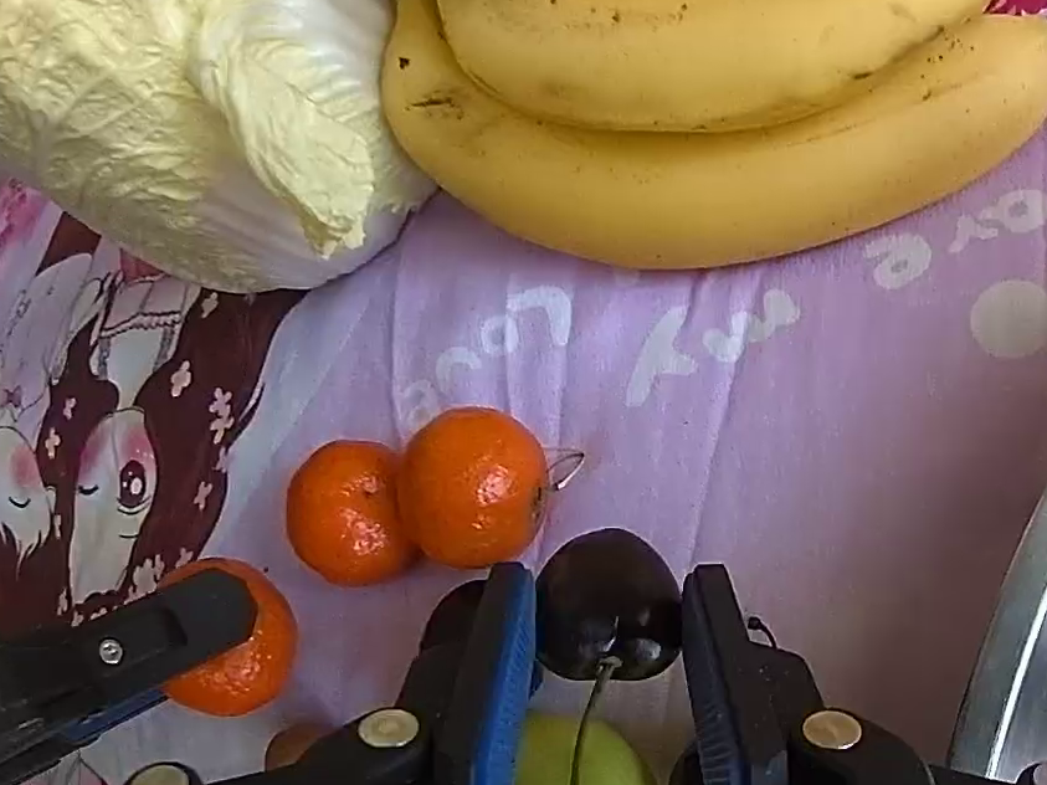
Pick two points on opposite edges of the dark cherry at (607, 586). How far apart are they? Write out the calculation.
True size ~ 2.7 cm
Edges: (607, 528), (609, 681)
Size in the image = sqrt((609 - 607)**2 + (681 - 528)**2) = 153 px
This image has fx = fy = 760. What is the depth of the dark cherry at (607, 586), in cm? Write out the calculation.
Depth = focal length * true size / size in the image = 760 * 2.7 / 153 = 13.4 cm
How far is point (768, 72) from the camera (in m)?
0.14
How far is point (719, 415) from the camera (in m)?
0.17
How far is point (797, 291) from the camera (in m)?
0.17
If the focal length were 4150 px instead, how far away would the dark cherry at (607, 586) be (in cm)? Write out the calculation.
Depth = focal length * true size / size in the image = 4150 * 2.7 / 153 = 73.2 cm
